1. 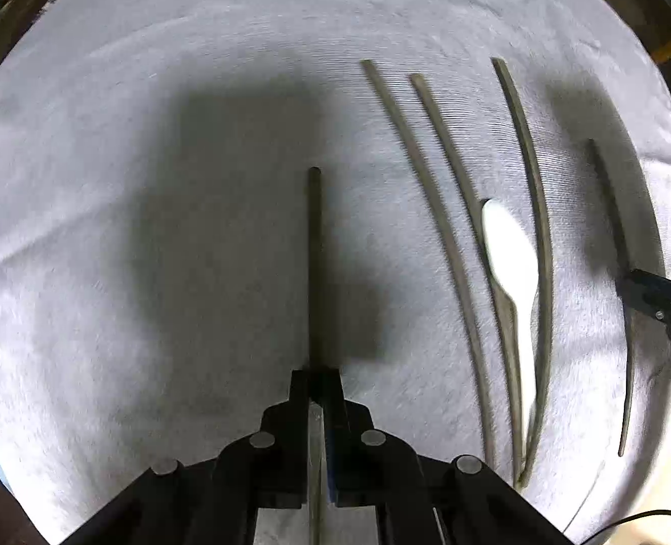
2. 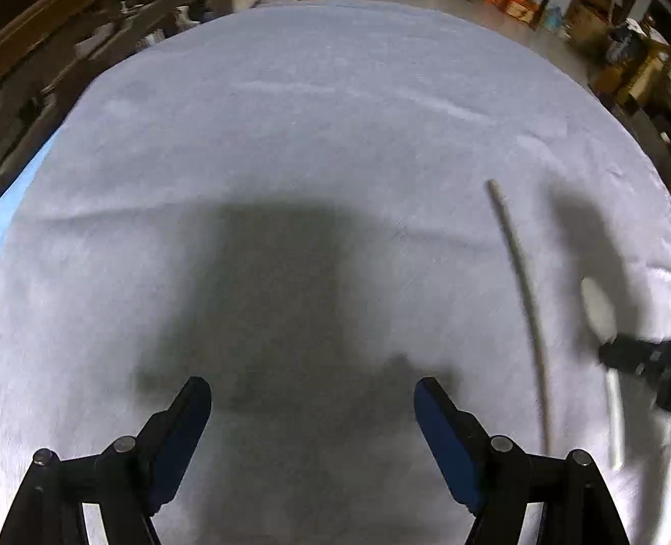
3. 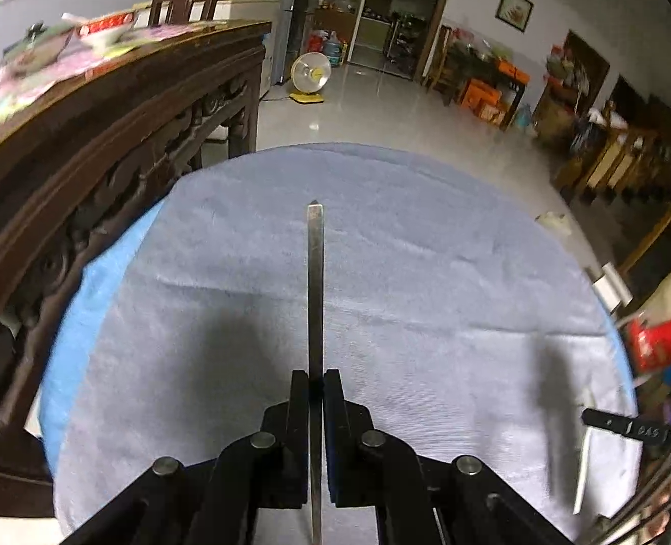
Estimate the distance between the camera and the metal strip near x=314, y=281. 11.3 centimeters
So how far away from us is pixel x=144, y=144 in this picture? 32.9 centimeters
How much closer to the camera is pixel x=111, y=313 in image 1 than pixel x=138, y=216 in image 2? 2.2 centimeters
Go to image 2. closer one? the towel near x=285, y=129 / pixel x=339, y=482 pixel x=339, y=482
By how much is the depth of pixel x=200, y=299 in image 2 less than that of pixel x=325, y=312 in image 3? 19.4 centimeters
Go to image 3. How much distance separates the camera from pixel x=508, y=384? 31.3 centimeters
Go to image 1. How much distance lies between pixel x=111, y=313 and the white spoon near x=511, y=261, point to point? 18.6 centimeters
